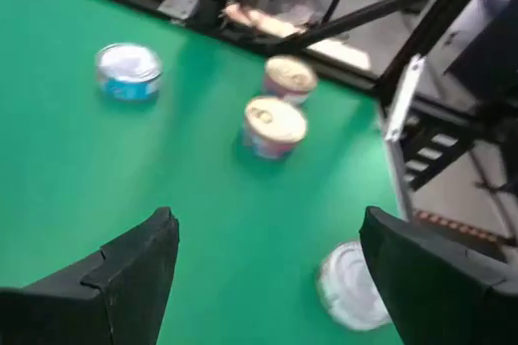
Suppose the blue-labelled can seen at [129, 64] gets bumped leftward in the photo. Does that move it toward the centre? no
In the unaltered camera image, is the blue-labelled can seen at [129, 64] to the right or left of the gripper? left
